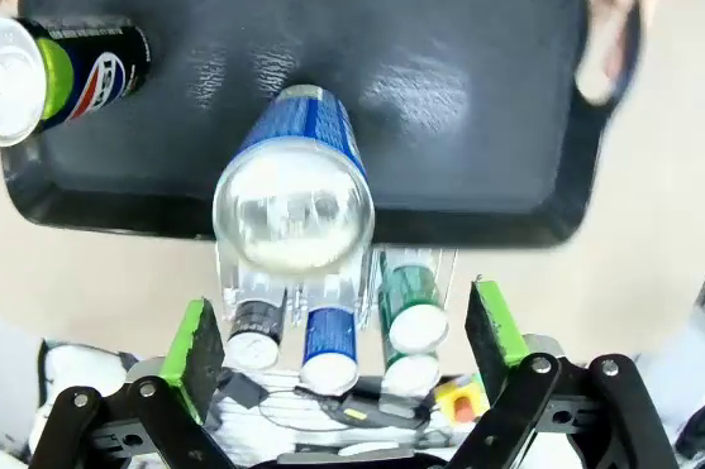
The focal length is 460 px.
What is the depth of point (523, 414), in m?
0.076
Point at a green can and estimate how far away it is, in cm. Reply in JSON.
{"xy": [413, 315], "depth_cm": 35.8}
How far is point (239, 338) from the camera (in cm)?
39.7
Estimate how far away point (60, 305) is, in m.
0.559
